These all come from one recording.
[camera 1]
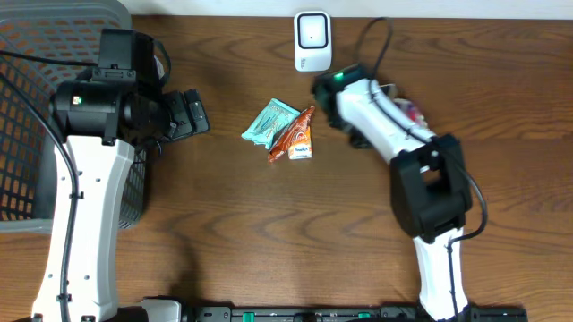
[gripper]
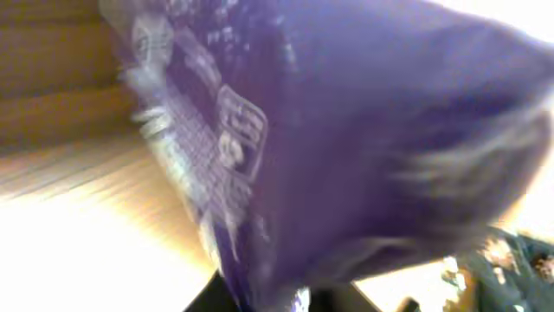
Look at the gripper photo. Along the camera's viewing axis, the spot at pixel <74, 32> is 114 millimetres out.
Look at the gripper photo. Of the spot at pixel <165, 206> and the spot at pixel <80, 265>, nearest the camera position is the spot at pixel <80, 265>.
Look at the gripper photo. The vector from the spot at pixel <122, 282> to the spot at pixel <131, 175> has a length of 54 millimetres.
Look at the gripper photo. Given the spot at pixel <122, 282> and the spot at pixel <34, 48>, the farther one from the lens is the spot at pixel <122, 282>.
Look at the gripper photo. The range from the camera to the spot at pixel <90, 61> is 119 millimetres.
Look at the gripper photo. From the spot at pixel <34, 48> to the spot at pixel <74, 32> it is 16 millimetres.
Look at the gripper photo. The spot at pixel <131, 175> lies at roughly 135 millimetres from the camera.
